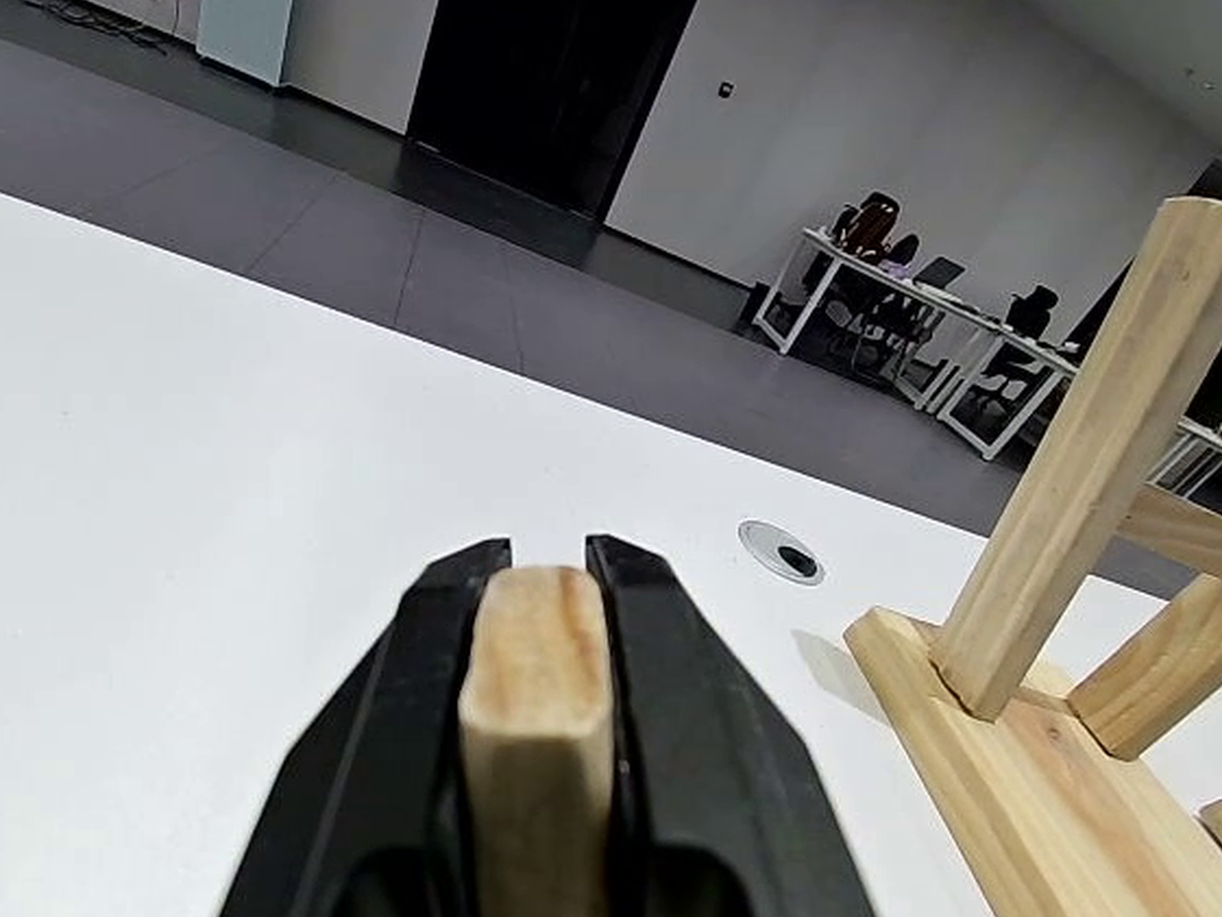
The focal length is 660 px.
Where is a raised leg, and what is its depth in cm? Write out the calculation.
Position in the image: (539, 735)
Edge pixels: (472, 803), (609, 802)
Size in the image = √((609 - 472)² + (803 - 802)²) = 137 px
Real size ≈ 1.2 cm
Distance = focal length · real size / size in the image = 660 · 1.2 / 137 = 5.8 cm
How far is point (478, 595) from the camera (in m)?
0.080
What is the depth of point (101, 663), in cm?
18.5
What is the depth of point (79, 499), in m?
0.228
